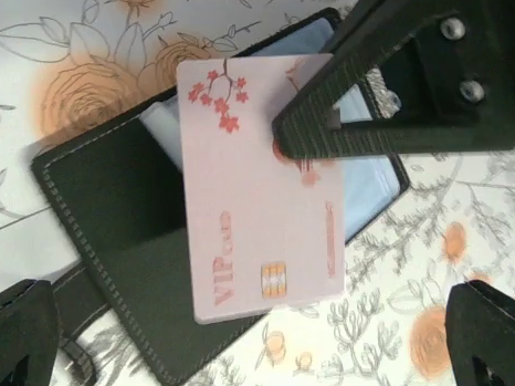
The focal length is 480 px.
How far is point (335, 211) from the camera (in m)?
0.166
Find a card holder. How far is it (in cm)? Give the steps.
Location: (107, 176)
Opposite edges: (101, 126), (203, 365)
Size in the image = √((203 - 101)² + (365 - 126)²) = 260 px
Actual size ≈ 10.5 cm
Depth = focal length · actual size / size in the image = 480 · 10.5 / 260 = 19.4 cm
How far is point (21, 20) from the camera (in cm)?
17.2
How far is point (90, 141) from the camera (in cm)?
17.7
